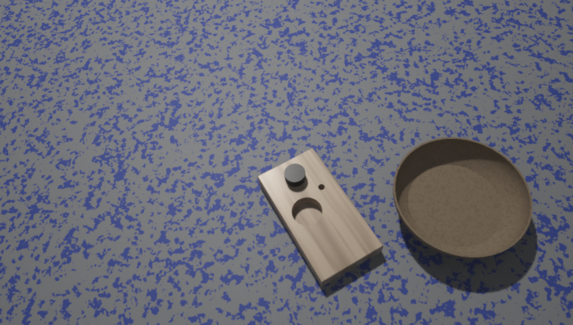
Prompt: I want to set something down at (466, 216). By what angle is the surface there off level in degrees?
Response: 0 deg

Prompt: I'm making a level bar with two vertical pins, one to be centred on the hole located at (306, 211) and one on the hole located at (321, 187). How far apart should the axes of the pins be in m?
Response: 0.02 m

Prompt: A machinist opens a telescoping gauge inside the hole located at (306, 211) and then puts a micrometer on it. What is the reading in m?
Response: 0.02 m

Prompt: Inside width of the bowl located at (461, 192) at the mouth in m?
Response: 0.09 m

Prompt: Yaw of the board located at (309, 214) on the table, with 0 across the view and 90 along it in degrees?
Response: 61 deg

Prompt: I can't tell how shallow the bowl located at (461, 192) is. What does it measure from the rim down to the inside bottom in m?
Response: 0.02 m

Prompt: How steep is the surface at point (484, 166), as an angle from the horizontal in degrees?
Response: 43 deg

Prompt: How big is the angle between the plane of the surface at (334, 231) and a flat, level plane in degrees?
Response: 0 deg

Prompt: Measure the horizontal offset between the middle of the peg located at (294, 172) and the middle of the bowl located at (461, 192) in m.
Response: 0.11 m

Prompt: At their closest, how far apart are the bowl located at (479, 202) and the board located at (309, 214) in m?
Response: 0.02 m

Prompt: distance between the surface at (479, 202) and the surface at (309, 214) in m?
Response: 0.12 m

